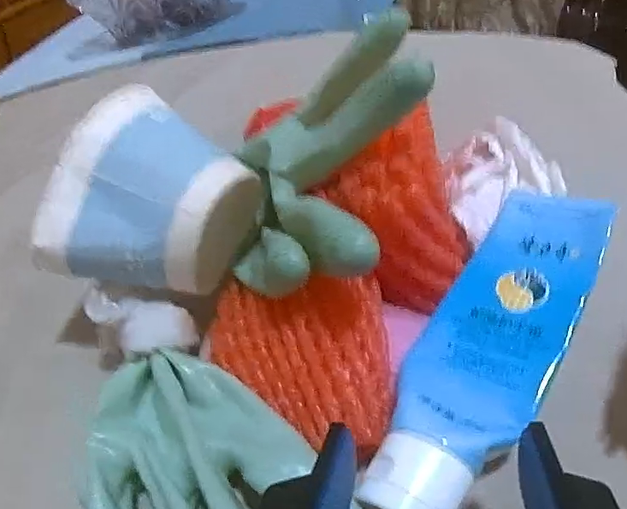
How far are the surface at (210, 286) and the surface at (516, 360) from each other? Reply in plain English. Measured in 3D, the distance from the surface at (210, 286) to the surface at (516, 360) is 0.110 m.
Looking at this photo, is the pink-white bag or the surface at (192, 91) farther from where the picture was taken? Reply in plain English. Of the pink-white bag and the surface at (192, 91), the more distant from the viewpoint is the surface at (192, 91).
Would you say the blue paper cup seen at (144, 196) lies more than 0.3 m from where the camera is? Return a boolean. false
